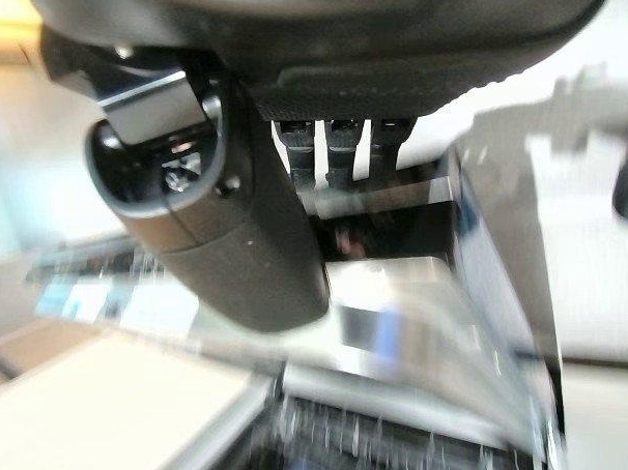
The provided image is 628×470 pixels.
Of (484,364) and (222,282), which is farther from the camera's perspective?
(484,364)

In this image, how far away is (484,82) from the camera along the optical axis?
6.4 cm

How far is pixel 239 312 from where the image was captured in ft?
0.284

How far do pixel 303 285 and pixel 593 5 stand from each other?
0.253 feet

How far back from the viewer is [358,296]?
0.099 m

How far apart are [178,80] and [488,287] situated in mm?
123

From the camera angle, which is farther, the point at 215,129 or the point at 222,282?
the point at 222,282

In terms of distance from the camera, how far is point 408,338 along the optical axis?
9.7cm

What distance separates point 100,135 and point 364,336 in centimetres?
8.8

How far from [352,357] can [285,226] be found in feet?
0.192

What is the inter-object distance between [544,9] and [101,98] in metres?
0.075

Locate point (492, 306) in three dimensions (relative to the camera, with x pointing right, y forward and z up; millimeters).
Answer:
(78, 137, -31)

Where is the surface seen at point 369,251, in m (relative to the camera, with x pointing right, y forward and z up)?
(0.018, 0.102, -0.005)

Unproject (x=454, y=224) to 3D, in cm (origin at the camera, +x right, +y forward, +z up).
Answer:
(4.6, 10.4, 0.3)

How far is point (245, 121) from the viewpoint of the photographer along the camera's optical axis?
2.16 inches

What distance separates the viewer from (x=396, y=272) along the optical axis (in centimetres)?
9.8

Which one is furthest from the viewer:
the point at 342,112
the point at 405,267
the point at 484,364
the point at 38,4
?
the point at 484,364

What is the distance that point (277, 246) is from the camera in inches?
2.60

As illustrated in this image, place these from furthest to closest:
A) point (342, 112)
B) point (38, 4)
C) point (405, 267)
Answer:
point (405, 267)
point (342, 112)
point (38, 4)

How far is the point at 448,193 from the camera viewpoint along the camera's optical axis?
114 millimetres

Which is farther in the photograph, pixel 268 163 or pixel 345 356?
pixel 345 356

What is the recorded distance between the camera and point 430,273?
0.096 metres

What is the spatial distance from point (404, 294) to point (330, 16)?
75 millimetres
